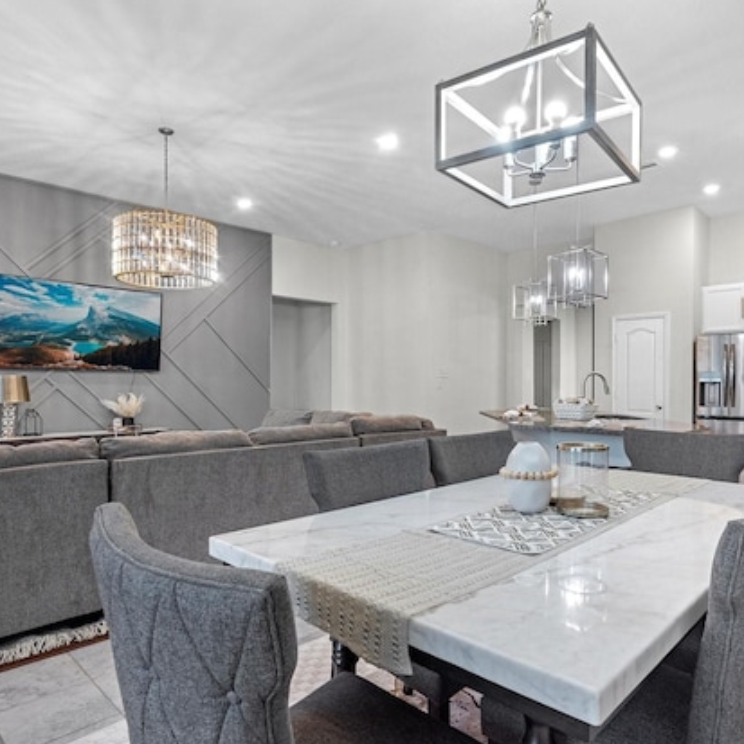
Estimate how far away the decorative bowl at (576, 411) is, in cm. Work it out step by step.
Opposite edges: (553, 410), (595, 410)
Actual size ~ 28.6 cm
Size in pixels = 595 - 553 = 42 px
Focal length ~ 580 px
Depth = focal length * actual size / size in pixels = 580 * 28.6 / 42 = 395.0 cm
